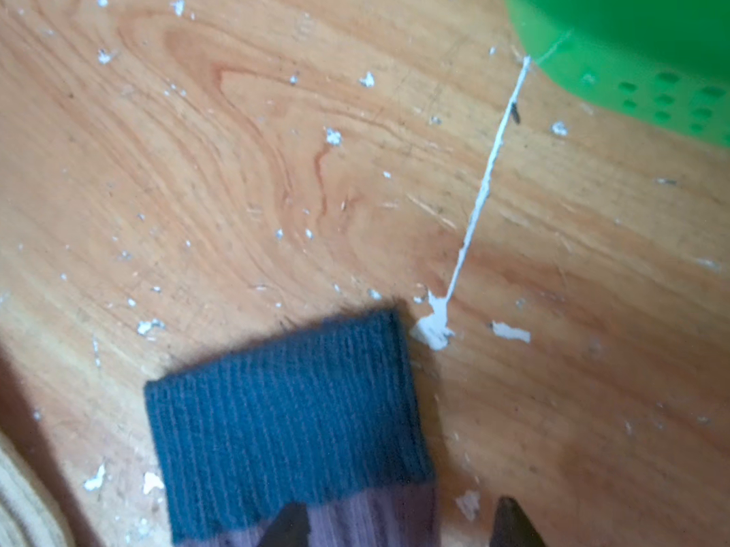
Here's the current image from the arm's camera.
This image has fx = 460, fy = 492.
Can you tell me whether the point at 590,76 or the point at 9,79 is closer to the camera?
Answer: the point at 590,76
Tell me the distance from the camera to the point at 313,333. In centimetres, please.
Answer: about 12.8 centimetres
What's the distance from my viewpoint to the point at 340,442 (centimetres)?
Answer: about 12.3 centimetres
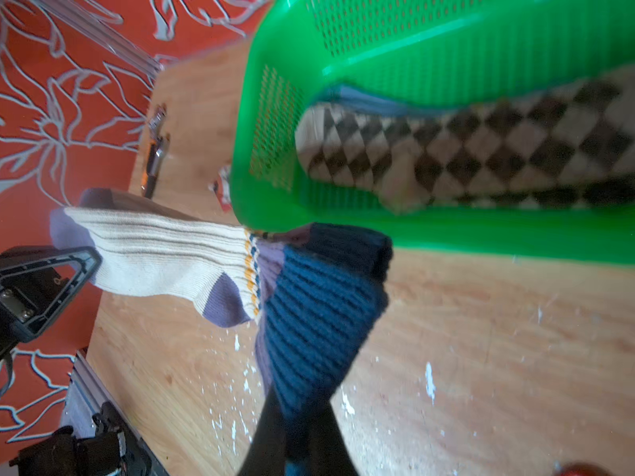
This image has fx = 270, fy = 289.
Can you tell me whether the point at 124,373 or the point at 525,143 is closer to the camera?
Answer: the point at 525,143
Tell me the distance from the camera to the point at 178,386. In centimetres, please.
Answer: about 43.4 centimetres
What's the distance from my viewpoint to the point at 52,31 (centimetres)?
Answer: about 53.1 centimetres
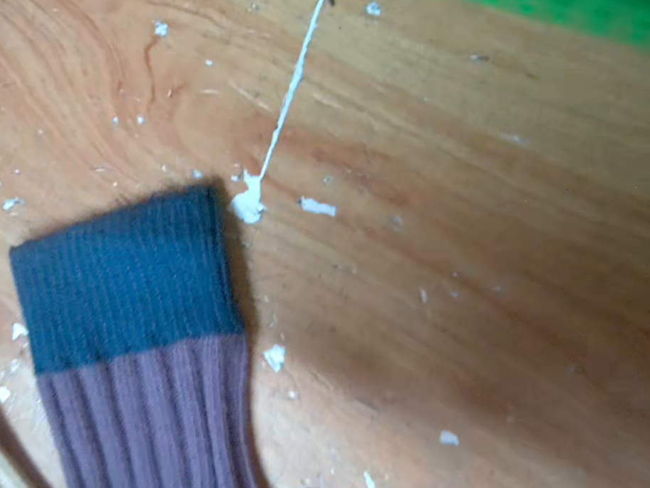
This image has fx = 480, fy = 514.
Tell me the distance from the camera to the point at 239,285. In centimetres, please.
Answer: about 14.4 centimetres
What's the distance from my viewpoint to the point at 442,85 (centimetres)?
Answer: about 14.0 centimetres
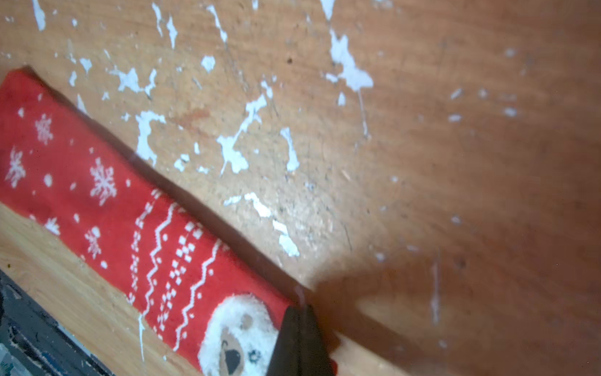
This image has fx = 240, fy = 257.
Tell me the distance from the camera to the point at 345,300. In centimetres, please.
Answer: about 9.6 centimetres
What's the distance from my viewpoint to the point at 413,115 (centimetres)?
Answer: about 7.2 centimetres
